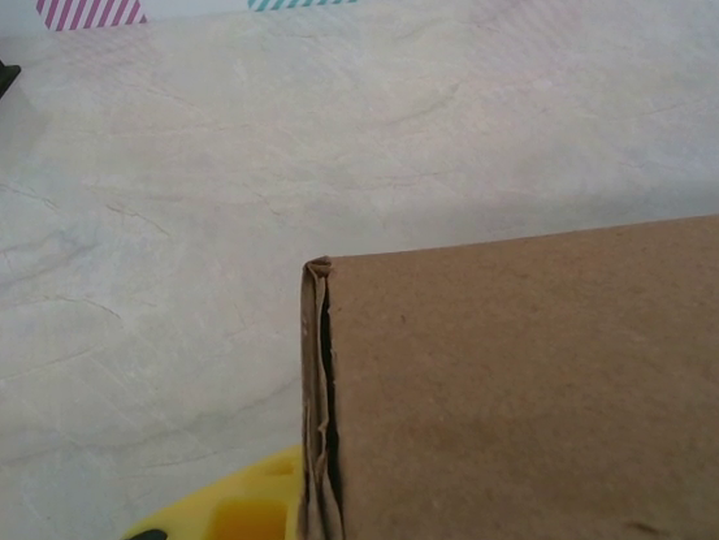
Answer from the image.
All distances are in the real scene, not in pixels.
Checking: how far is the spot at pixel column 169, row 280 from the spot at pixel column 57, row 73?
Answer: 242mm
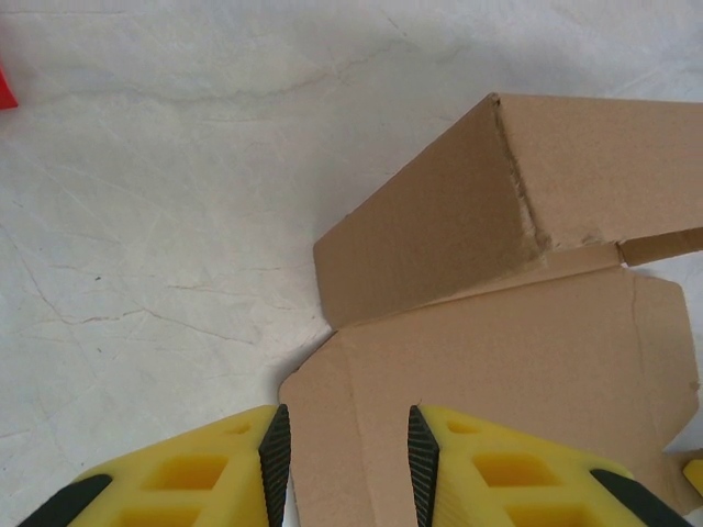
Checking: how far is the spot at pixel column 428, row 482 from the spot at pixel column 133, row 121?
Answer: 233mm
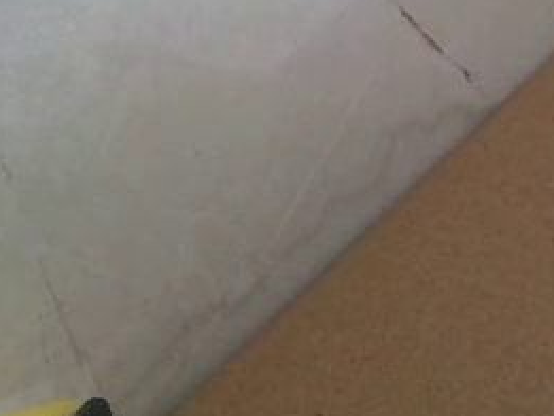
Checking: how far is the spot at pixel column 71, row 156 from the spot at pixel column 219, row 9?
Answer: 25mm
